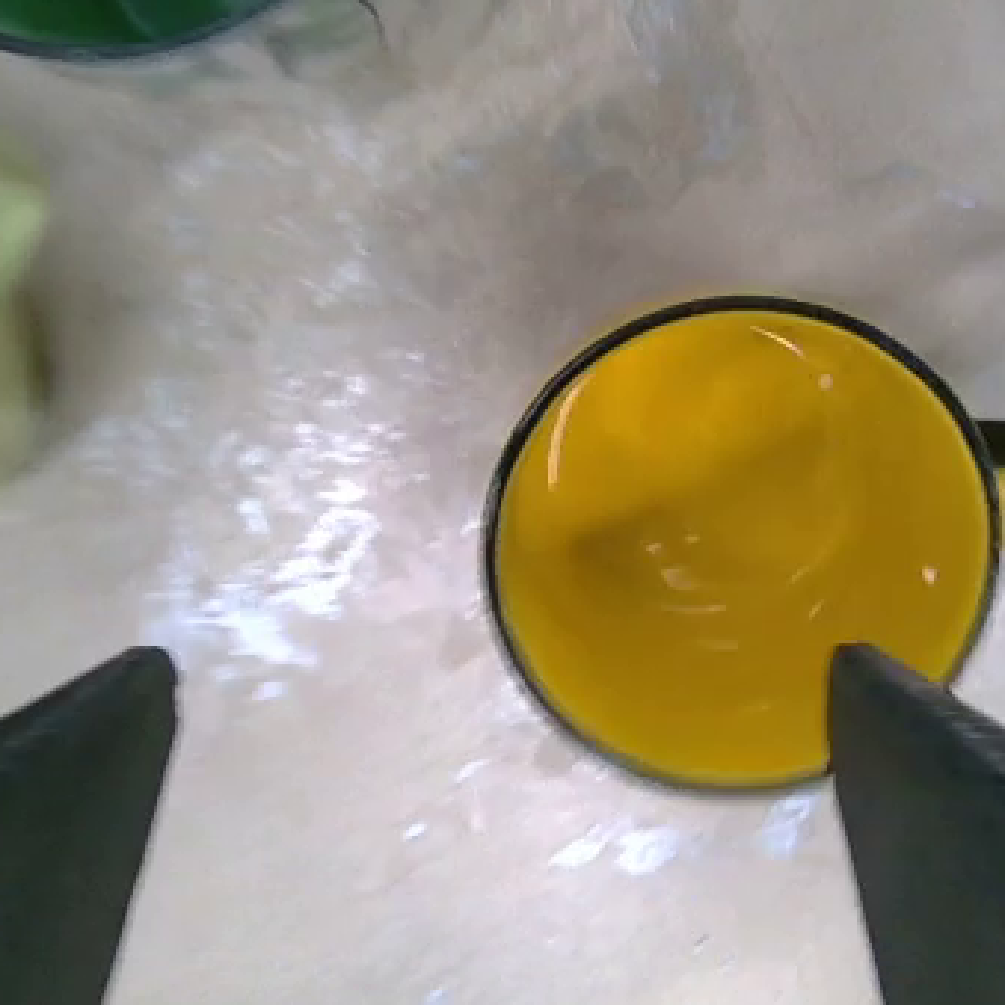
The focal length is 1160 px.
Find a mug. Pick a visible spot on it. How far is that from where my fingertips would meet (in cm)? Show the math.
Where the fingertips would meet: at (499, 672), depth ≈ 14.8 cm
Mug: at (742, 490), depth ≈ 27.7 cm
Ahead = object depth - fingertip depth = 27.7 - 14.8 = 12.9 cm
Right of the fingertips ≈ 5.1 cm
Down from the fingertips ≈ -2.2 cm
Distance = √(ahead² + right² + down²) = √(12.9² + 5.1² + (-2.2)²) = 14.0 cm
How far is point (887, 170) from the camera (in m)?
0.264
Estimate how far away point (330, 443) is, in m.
0.282
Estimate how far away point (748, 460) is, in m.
0.275
